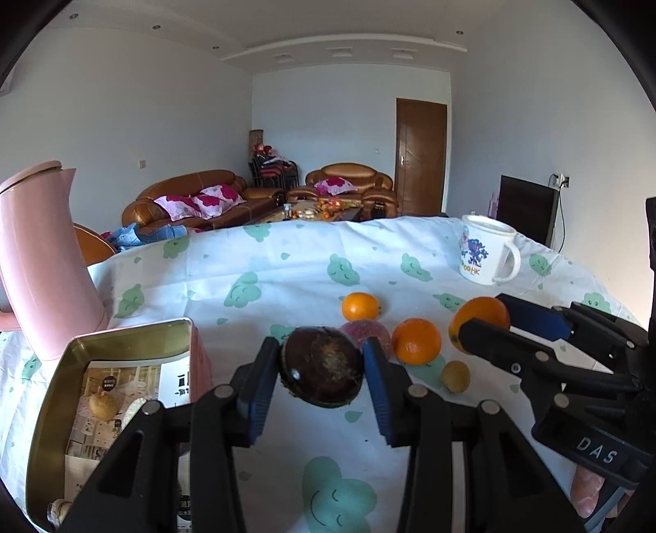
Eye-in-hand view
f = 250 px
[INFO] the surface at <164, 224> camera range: 183.4 centimeters.
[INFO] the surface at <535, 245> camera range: 37.5 centimeters.
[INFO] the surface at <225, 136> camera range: 327.5 centimeters.
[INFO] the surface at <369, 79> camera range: 317.0 centimeters.
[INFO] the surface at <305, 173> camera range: 411.8 centimeters.
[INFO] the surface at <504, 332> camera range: 9.3 centimeters.
